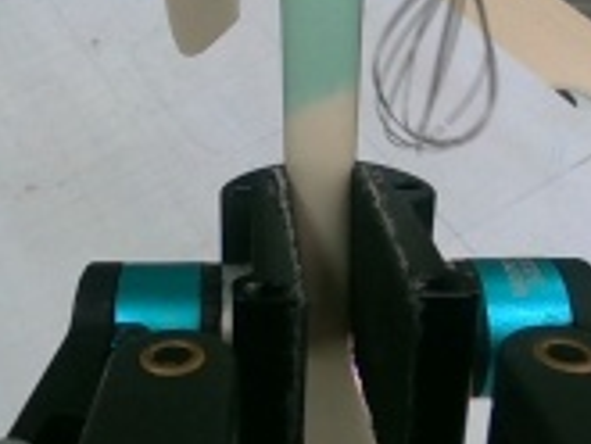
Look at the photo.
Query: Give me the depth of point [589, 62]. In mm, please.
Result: around 585 millimetres
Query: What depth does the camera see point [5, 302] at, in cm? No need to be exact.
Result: around 46 centimetres
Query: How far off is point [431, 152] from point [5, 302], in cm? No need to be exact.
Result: around 29 centimetres
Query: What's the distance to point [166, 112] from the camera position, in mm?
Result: around 549 millimetres
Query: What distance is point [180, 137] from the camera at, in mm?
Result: around 535 millimetres
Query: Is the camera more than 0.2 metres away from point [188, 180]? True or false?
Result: true
